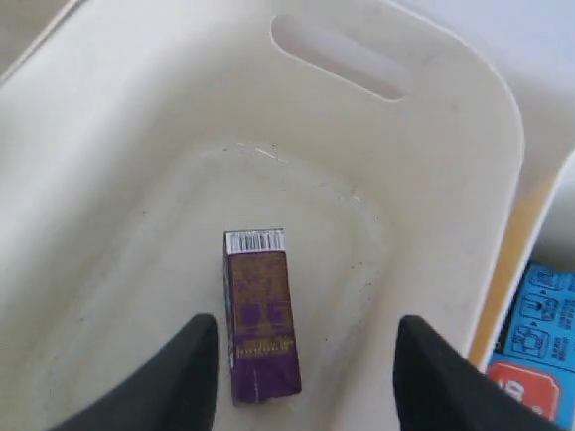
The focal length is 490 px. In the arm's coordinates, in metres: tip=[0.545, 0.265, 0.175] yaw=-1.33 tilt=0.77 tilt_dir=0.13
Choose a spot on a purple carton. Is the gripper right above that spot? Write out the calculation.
Purple carton: pixel (260, 313)
Spot straight below the gripper: (278, 385)
Gap right in the picture ≈ -0.011 m
Gap up in the picture ≈ 0.032 m
Picture right, in the arm's axes = (cos(yaw), sin(yaw)) = (cos(-1.33), sin(-1.33)) = (0.238, -0.971)
Picture up, in the arm's axes = (-sin(yaw), cos(yaw)) = (0.971, 0.238)
Move = gap right × picture right + gap up × picture up = -0.011 × (0.238, -0.971) + 0.032 × (0.971, 0.238) = (0.028, 0.018) m
Goal = tip + move = (0.545, 0.265) + (0.028, 0.018) = (0.573, 0.283) m
Length of the move = √(0.028² + 0.018²) = 0.033 m
Lined up (within 0.02 m)? 0.033 ≥ 0.02, so no
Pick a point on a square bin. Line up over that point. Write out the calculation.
Square bin: pixel (476, 149)
Spot straight below the gripper: (278, 385)
Gap right in the picture ≈ 0.072 m
Gap up in the picture ≈ 0.088 m
Picture right, in the arm's axes = (cos(yaw), sin(yaw)) = (cos(-1.33), sin(-1.33)) = (0.238, -0.971)
Picture up, in the arm's axes = (-sin(yaw), cos(yaw)) = (0.971, 0.238)
Move = gap right × picture right + gap up × picture up = 0.072 × (0.238, -0.971) + 0.088 × (0.971, 0.238) = (0.103, -0.049) m
Goal = tip + move = (0.545, 0.265) + (0.103, -0.049) = (0.648, 0.216) m
Length of the move = √(0.103² + (-0.049)²) = 0.114 m
Lined up before moving (within 0.02 m)? 0.114 ≥ 0.02, so no
